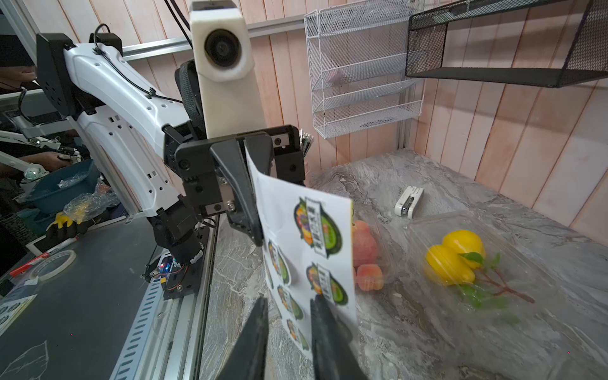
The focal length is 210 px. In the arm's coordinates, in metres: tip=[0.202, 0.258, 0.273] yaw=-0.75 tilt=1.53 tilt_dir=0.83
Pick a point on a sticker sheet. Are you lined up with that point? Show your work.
Sticker sheet: at (305, 217)
Where the gripper would land if it went straight down: below the image
Error right in the image ≈ 0.011 m
Error up in the image ≈ 0.006 m
Image right, in the arm's axes = (cos(yaw), sin(yaw)) = (cos(-0.75), sin(-0.75)) = (0.732, -0.682)
Image up, in the arm's axes = (-sin(yaw), cos(yaw)) = (0.682, 0.732)
Move = error right * image right + error up * image up = 0.011 * (0.732, -0.682) + 0.006 * (0.682, 0.732) = (0.012, -0.003) m
New position = tip + move = (0.202, 0.258) + (0.012, -0.003) = (0.214, 0.255) m
Distance to move = sqrt(0.012^2 + (-0.003)^2) = 0.012 m
Lined up (within 0.02 m)? 0.012 < 0.02, so yes
